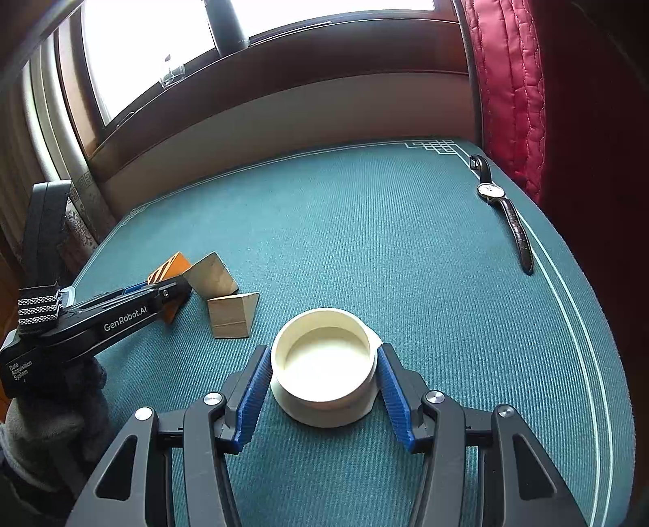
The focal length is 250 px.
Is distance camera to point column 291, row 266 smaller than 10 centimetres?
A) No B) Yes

A)

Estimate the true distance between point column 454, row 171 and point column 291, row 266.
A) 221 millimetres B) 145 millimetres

A)

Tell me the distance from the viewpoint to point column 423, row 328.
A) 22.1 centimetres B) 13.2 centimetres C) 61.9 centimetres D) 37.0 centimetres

B)

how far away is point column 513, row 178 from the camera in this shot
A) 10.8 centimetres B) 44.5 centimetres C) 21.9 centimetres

C)

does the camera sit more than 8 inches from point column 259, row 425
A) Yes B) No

B)

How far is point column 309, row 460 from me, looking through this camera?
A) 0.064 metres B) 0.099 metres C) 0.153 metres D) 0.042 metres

B)

